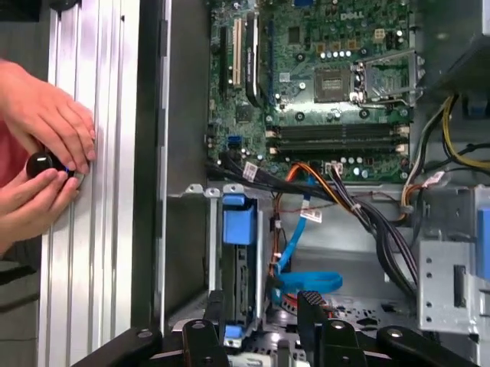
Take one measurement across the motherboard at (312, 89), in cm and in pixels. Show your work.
Real size ≈ 24.1 cm
Edge pixels: (210, 86), (410, 93)
Size in pixels = sqrt((410 - 210)^2 + (93 - 86)^2) = 200 px
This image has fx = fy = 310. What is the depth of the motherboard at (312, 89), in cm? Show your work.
Depth = focal length * real size / size in pixels = 310 * 24.1 / 200 = 37.4 cm
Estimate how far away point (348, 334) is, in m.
0.108
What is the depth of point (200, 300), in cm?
32.3
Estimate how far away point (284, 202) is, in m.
0.342
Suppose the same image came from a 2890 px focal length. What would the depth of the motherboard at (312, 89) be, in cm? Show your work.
Depth = focal length * real size / size in pixels = 2890 * 24.1 / 200 = 348.2 cm
